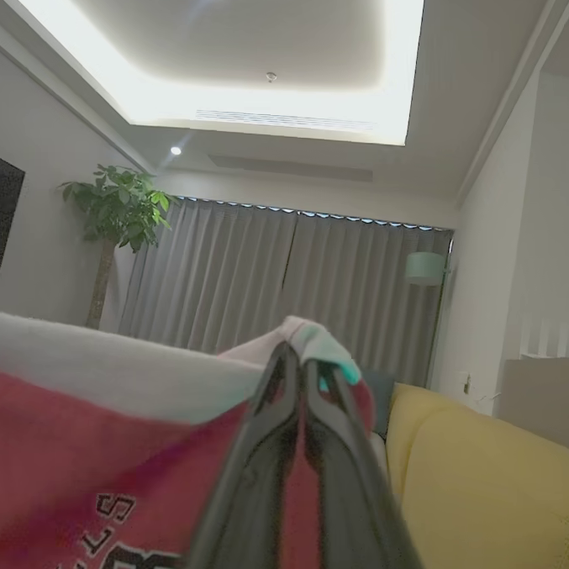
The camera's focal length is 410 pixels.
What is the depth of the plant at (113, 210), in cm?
334.8
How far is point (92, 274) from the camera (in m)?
3.60
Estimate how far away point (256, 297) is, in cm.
396.2
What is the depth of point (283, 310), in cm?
384.4
